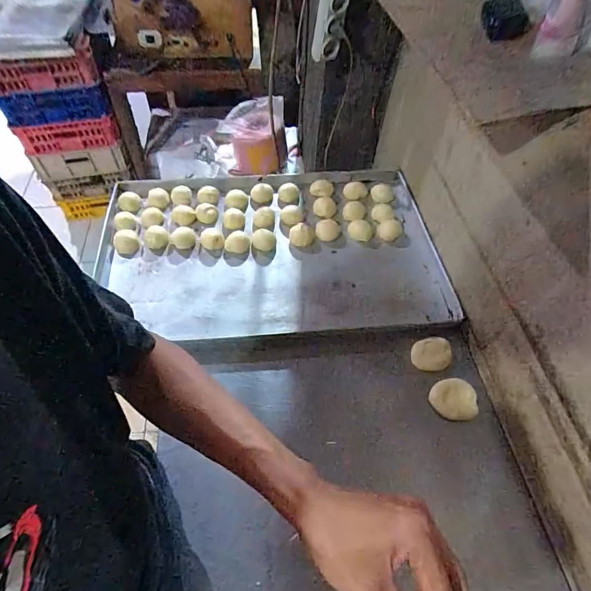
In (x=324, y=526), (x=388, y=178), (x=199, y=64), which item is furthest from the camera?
(x=199, y=64)

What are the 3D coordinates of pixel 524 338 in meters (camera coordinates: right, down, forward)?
(0.342, 0.064, 0.611)

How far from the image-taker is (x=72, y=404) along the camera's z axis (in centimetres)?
28.5

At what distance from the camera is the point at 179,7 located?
1.378 metres

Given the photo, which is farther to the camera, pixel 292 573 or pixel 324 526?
pixel 292 573

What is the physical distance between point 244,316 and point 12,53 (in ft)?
4.758

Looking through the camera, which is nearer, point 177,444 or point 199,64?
point 177,444

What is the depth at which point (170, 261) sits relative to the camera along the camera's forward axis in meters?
0.828

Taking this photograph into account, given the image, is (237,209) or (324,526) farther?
(237,209)

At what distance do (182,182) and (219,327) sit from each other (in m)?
0.450

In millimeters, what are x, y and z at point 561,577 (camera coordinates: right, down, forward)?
(356, 379, 551)

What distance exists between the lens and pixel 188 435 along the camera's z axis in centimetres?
36.9

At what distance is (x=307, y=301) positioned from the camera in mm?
789

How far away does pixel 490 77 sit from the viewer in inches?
24.24

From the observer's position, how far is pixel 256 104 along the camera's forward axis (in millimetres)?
1261

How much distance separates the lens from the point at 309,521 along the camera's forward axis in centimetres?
29.2

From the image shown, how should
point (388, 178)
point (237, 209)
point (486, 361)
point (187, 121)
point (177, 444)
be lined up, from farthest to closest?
point (187, 121)
point (388, 178)
point (237, 209)
point (486, 361)
point (177, 444)

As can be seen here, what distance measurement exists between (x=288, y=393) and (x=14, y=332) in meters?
0.512

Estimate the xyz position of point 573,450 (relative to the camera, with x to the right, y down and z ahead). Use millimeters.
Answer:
(361, 203, 536)

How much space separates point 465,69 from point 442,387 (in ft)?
1.699

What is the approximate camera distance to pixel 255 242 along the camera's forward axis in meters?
0.856

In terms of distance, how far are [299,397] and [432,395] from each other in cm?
23.2

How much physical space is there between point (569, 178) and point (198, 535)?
0.694m
